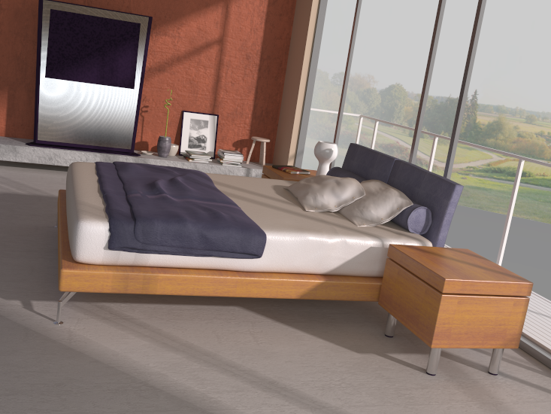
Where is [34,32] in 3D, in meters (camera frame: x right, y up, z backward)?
(-2.72, 1.97, -7.51)

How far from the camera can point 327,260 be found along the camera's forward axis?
4037mm

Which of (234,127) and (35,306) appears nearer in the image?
(35,306)

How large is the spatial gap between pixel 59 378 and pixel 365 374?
154cm

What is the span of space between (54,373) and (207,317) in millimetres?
1113

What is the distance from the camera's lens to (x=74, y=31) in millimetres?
7255

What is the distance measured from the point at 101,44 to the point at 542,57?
18.9 metres

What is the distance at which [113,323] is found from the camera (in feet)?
12.1

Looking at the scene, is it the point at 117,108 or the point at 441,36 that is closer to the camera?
the point at 117,108

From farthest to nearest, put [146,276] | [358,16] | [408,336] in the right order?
[358,16]
[408,336]
[146,276]

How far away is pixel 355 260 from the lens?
410cm

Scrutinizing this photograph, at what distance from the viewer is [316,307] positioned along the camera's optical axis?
14.5 feet

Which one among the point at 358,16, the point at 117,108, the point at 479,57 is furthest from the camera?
the point at 479,57

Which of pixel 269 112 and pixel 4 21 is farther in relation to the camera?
pixel 269 112

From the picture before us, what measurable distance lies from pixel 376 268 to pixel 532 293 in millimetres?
1794

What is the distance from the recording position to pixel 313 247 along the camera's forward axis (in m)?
3.99

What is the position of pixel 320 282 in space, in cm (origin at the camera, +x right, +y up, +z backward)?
(27, -45, -399)

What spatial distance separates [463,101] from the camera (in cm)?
508

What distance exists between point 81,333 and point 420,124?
334 centimetres

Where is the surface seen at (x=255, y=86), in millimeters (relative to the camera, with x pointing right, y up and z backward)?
(-258, 1520, -8438)

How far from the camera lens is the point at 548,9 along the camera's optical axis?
22.2 metres

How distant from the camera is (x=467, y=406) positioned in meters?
3.34

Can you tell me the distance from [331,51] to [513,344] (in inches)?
879
